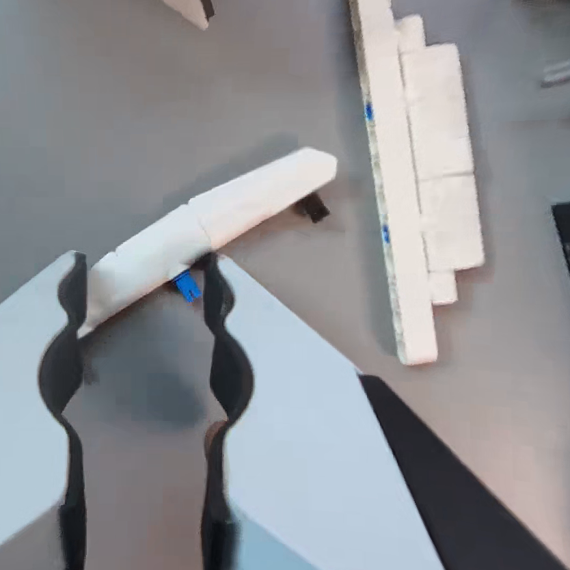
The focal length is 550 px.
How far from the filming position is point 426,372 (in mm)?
168

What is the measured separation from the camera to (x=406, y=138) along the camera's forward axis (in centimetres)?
15.6

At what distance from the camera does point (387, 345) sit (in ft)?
0.544

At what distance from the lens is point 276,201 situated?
150 mm

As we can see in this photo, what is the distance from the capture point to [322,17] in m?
0.157

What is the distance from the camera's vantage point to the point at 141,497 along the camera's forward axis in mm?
157

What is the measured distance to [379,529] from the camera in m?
0.072
